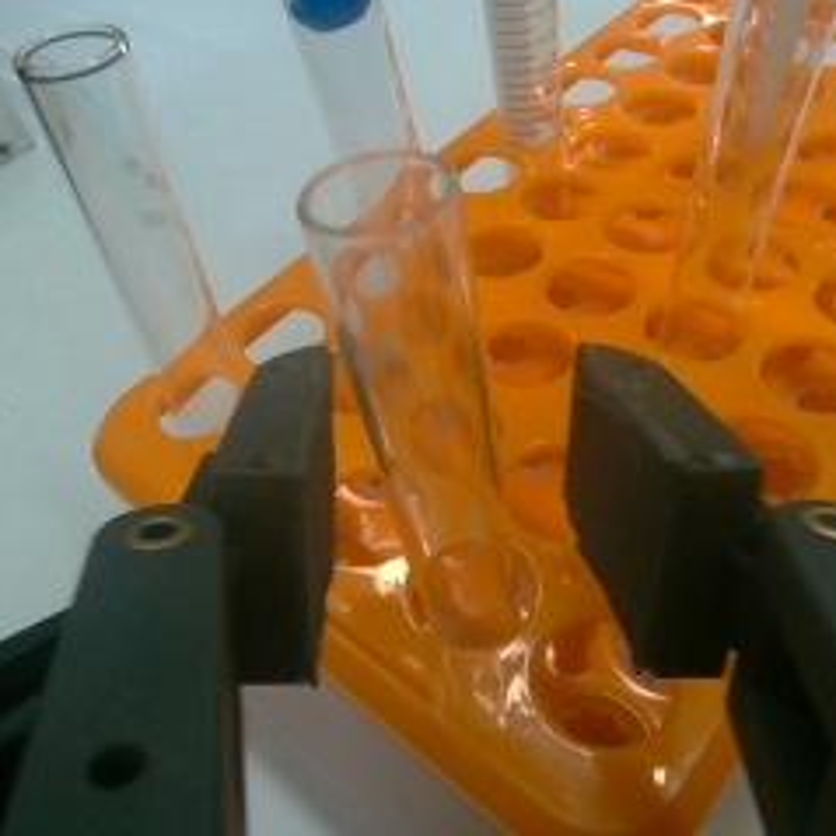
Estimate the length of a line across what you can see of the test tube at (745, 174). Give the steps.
True span ≈ 1.4 cm
Endpoints: (699, 161), (783, 186)
Apparent span = √((783 - 699)² + (186 - 161)²) = 88 px
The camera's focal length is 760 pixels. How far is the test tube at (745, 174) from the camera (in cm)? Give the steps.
Depth = focal length · true span / apparent span = 760 · 1.4 / 88 = 12.1 cm
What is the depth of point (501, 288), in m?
0.16
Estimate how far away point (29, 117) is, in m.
0.35
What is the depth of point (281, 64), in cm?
35.4
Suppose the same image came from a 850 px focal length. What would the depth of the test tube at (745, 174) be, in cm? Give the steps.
Depth = focal length · true span / apparent span = 850 · 1.4 / 88 = 13.5 cm
